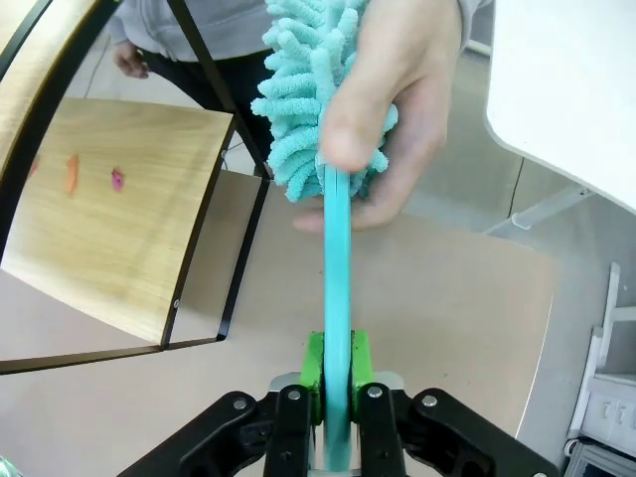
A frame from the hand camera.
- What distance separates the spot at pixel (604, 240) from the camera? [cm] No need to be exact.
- Around 127 centimetres
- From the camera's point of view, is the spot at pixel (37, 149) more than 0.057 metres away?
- Yes
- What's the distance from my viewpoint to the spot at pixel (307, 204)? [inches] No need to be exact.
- Around 17 inches
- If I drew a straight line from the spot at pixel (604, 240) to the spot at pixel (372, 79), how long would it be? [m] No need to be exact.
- Around 1.74 metres
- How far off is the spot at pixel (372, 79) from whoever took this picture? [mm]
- Around 125 millimetres
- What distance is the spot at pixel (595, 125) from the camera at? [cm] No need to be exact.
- Around 45 centimetres
